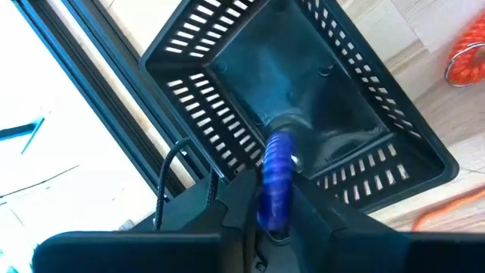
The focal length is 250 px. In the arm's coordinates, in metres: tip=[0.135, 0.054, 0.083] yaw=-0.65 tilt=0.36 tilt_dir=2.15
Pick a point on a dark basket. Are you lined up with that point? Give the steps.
Dark basket: pixel (260, 67)
Where the gripper would land: (296, 138)
Offset right in the image ≈ -0.028 m
Offset up in the image ≈ 0.054 m
Image right, in the arm's axes = (cos(yaw), sin(yaw)) = (cos(-0.65), sin(-0.65)) = (0.796, -0.605)
Image up, in the arm's axes = (-sin(yaw), cos(yaw)) = (0.605, 0.796)
Move = offset right × image right + offset up × image up = -0.028 × (0.796, -0.605) + 0.054 × (0.605, 0.796) = (0.010, 0.060) m
Goal = tip + move = (0.135, 0.054) + (0.010, 0.060) = (0.145, 0.114) m
Length of the move = √(0.010² + 0.060²) = 0.061 m
Lined up (within 0.02 m)? 0.061 ≥ 0.02, so no
